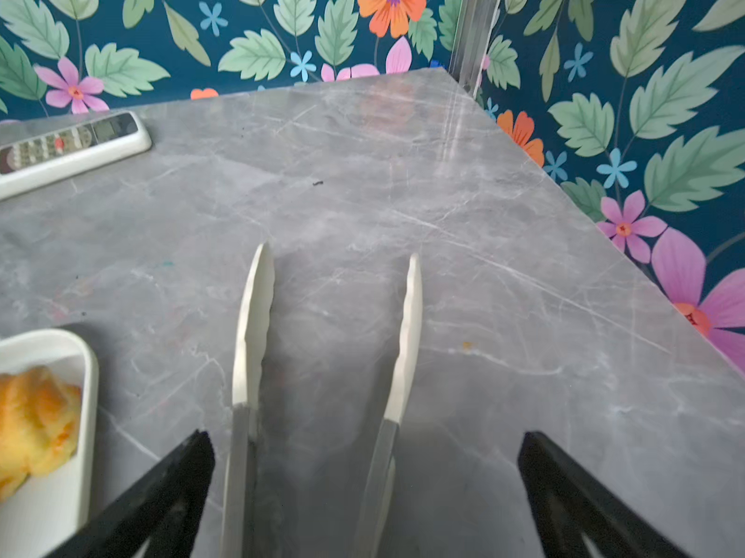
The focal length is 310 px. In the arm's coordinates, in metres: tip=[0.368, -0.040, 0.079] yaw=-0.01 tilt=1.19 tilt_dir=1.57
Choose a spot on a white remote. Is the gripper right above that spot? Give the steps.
White remote: pixel (57, 155)
Where the gripper would land: (365, 485)
Gap right in the picture ~ -0.251 m
Gap up in the picture ~ 0.217 m
Picture right, in the arm's axes = (cos(yaw), sin(yaw)) = (cos(-0.01), sin(-0.01)) = (1.000, -0.010)
Picture up, in the arm's axes = (-sin(yaw), cos(yaw)) = (0.010, 1.000)
Move = gap right * picture right + gap up * picture up = -0.251 * (1.000, -0.010) + 0.217 * (0.010, 1.000) = (-0.249, 0.220) m
New position = tip + move = (0.368, -0.040) + (-0.249, 0.220) = (0.119, 0.180) m
Length of the move = sqrt((-0.249)**2 + 0.220**2) = 0.332 m
Lined up (within 0.02 m)? 0.332 >= 0.02, so no
